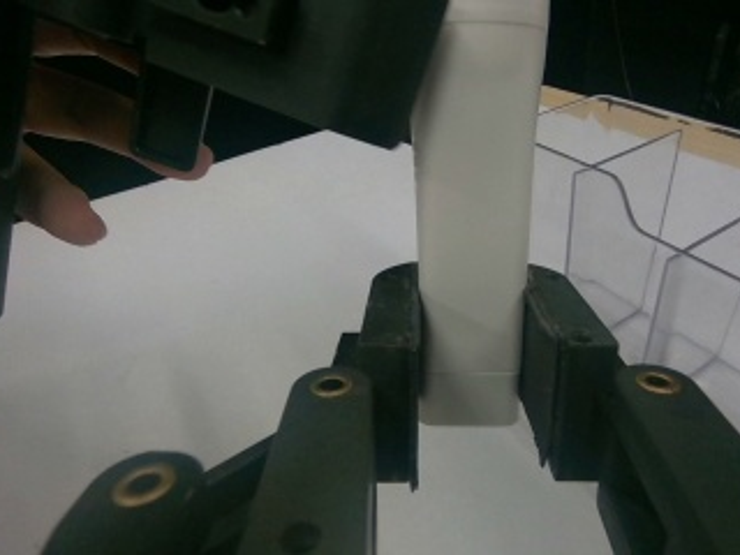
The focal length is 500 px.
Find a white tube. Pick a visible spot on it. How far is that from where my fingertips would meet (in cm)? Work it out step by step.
Where the fingertips would meet: at (462, 306), depth ≈ 11.2 cm
White tube: at (479, 95), depth ≈ 7.5 cm
Forward = object depth - fingertip depth = 7.5 - 11.2 = -3.7 cm
Right of the fingertips ≈ 0.0 cm
Down from the fingertips ≈ -3.4 cm
Total distance = sqrt(forward^2 + right^2 + down^2) = sqrt((-3.7)^2 + 0.0^2 + (-3.4)^2) = 5.0 cm
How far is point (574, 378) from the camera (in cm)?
7.4
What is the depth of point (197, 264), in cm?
33.2
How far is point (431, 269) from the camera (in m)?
0.09
